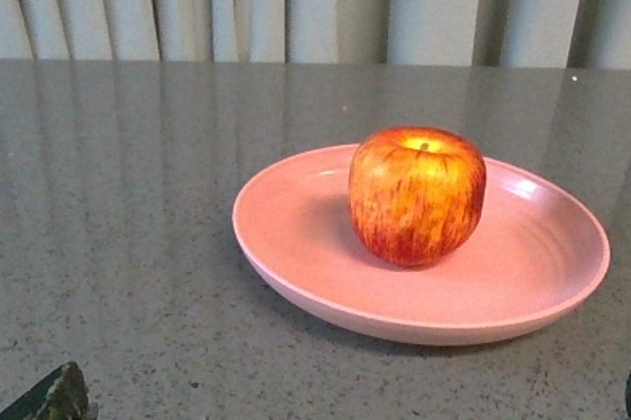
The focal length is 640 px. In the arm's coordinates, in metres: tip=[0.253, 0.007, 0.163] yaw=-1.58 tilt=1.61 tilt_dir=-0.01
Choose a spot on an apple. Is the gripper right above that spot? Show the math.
Apple: pixel (417, 197)
Where the gripper would land: below the picture
Error right in the picture ≈ 0.054 m
Error up in the picture ≈ 0.196 m
Picture right, in the arm's axes = (cos(yaw), sin(yaw)) = (cos(-1.58), sin(-1.58)) = (-0.009, -1.000)
Picture up, in the arm's axes = (-sin(yaw), cos(yaw)) = (1.000, -0.009)
Move = error right × picture right + error up × picture up = 0.054 × (-0.009, -1.000) + 0.196 × (1.000, -0.009) = (0.196, -0.056) m
Goal = tip + move = (0.253, 0.007) + (0.196, -0.056) = (0.449, -0.049) m
Distance to move = √(0.196² + (-0.056)²) = 0.204 m
Lined up (within 0.02 m)? 0.204 ≥ 0.02, so no
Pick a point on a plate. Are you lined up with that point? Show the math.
Plate: pixel (530, 277)
Where the gripper would land: below the picture
Error right in the picture ≈ 0.120 m
Error up in the picture ≈ 0.203 m
Picture right, in the arm's axes = (cos(yaw), sin(yaw)) = (cos(-1.58), sin(-1.58)) = (-0.009, -1.000)
Picture up, in the arm's axes = (-sin(yaw), cos(yaw)) = (1.000, -0.009)
Move = error right × picture right + error up × picture up = 0.120 × (-0.009, -1.000) + 0.203 × (1.000, -0.009) = (0.202, -0.122) m
Goal = tip + move = (0.253, 0.007) + (0.202, -0.122) = (0.455, -0.115) m
Distance to move = √(0.202² + (-0.122)²) = 0.236 m
Lined up (within 0.02 m)? 0.236 ≥ 0.02, so no
